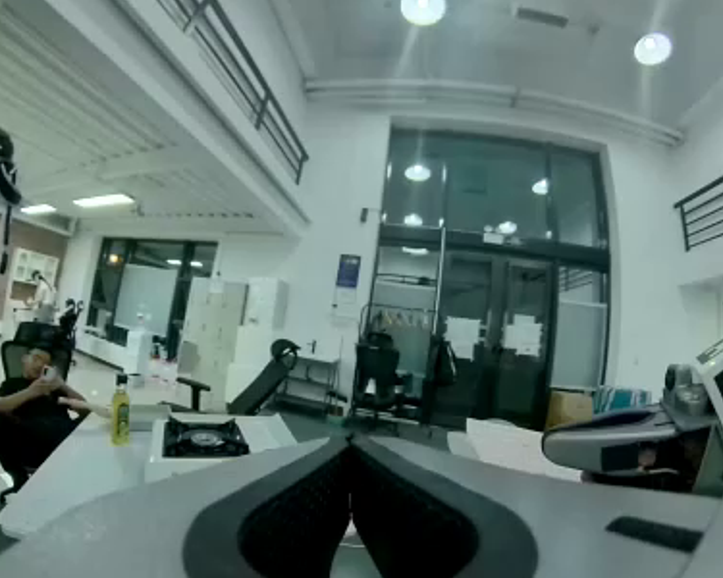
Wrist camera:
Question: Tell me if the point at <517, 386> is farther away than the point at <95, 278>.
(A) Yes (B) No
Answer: B

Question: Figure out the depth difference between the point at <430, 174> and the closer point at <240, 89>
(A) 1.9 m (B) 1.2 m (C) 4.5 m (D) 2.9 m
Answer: A

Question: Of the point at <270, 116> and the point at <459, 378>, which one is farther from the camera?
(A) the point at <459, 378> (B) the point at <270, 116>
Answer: A

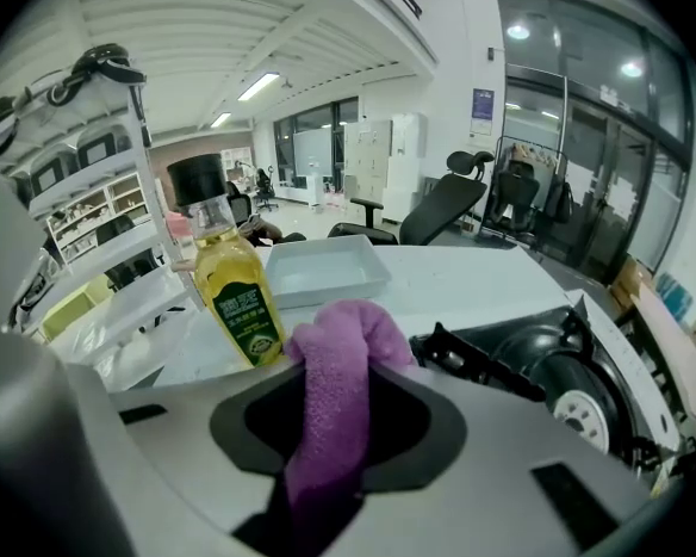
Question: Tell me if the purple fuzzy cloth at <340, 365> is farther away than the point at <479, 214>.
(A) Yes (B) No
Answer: B

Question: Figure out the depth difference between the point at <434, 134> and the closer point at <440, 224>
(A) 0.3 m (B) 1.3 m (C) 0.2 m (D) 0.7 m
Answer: B

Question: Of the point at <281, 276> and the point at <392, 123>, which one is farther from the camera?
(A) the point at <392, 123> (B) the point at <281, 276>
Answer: A

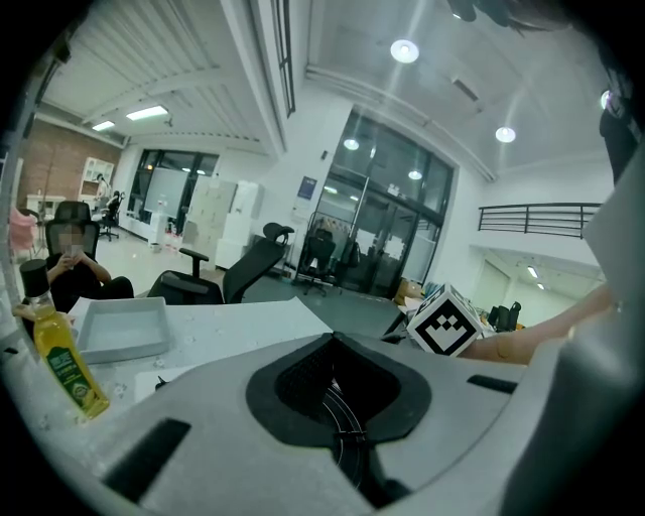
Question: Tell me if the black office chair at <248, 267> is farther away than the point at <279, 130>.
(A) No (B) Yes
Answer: A

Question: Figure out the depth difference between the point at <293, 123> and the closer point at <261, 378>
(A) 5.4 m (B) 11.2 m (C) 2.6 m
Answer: C

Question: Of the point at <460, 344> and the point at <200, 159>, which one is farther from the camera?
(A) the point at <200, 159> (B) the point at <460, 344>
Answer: A

